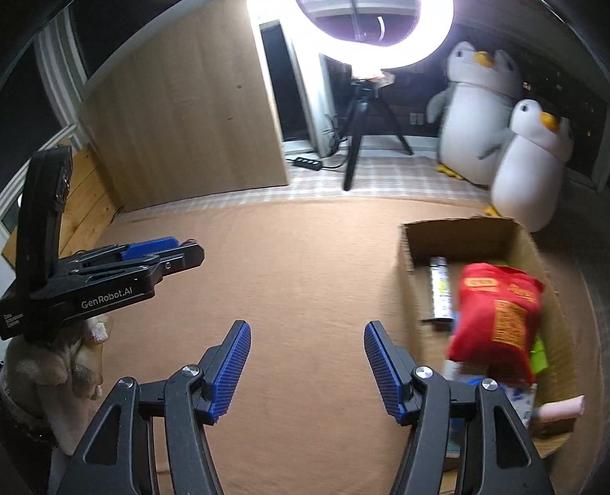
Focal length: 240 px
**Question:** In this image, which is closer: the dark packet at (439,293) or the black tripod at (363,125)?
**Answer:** The dark packet sits closer.

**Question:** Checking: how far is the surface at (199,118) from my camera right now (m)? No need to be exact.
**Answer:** Roughly 0.38 meters.

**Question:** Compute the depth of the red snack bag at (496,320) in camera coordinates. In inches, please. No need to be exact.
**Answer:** Roughly 5 inches.

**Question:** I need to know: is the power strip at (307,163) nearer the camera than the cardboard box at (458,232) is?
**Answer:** no

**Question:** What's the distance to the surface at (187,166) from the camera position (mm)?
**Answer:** 455 millimeters or so.

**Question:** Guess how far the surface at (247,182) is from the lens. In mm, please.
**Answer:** Depth: 456 millimeters.

